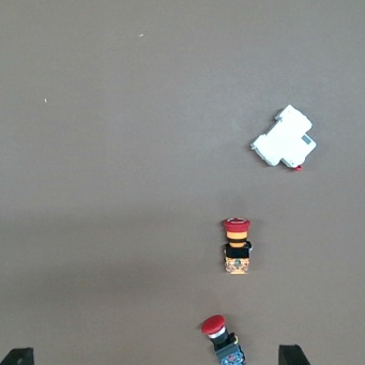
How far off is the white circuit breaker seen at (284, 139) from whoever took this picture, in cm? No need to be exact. 57 centimetres.
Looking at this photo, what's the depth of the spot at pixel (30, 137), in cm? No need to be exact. 61 centimetres.
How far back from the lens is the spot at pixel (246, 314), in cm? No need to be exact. 62 centimetres.
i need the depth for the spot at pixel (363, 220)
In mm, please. 611 millimetres.
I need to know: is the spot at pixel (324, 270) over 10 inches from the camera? Yes.
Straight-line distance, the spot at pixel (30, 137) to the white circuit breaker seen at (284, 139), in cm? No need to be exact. 37 centimetres.
